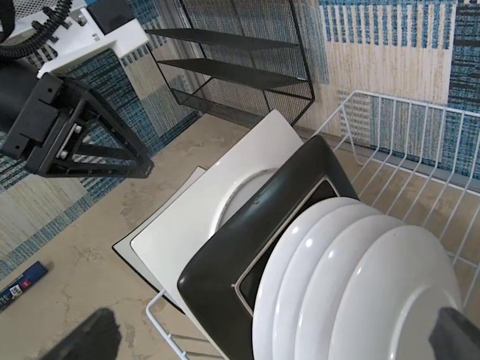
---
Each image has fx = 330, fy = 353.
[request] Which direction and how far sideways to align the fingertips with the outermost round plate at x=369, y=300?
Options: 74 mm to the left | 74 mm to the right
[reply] 74 mm to the right
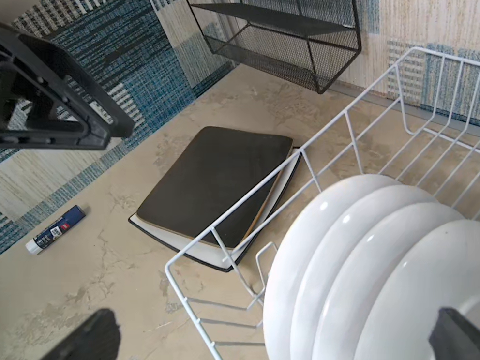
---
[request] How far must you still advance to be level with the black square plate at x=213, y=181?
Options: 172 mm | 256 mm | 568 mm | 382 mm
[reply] 382 mm
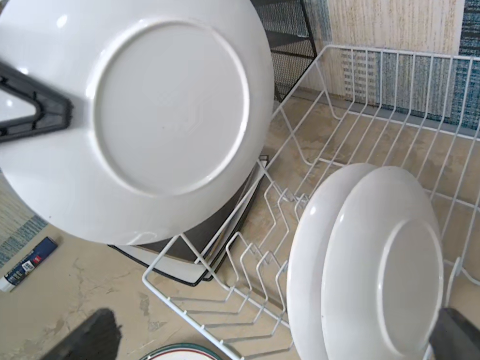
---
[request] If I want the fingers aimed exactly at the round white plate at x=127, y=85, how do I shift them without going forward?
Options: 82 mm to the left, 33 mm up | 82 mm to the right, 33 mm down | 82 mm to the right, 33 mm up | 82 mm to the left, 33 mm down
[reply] 82 mm to the left, 33 mm up
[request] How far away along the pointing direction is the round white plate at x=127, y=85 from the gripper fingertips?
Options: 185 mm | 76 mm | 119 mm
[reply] 119 mm
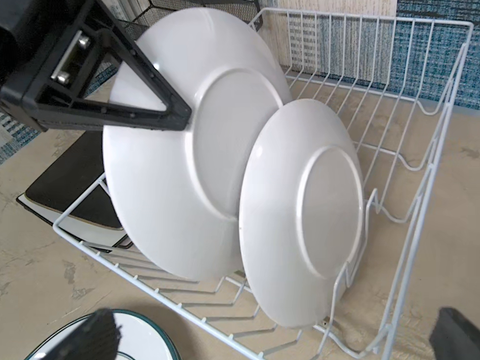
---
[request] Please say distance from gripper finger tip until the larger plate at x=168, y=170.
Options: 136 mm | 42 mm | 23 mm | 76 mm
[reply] 136 mm
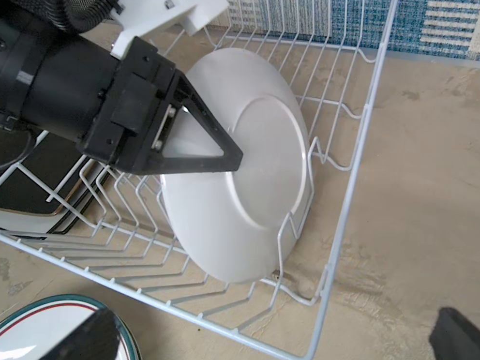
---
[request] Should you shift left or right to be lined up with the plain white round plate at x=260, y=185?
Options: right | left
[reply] left
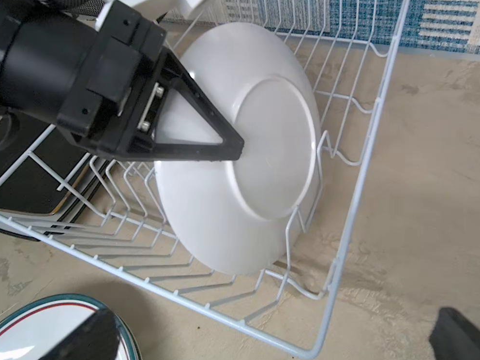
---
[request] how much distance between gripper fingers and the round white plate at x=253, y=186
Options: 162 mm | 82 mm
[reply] 162 mm
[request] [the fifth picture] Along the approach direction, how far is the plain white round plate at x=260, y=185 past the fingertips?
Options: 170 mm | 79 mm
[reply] 170 mm
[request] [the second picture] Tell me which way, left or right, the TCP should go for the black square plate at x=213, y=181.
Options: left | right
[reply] left
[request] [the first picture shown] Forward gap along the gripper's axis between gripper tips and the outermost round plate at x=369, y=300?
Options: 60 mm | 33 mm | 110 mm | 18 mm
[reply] 110 mm
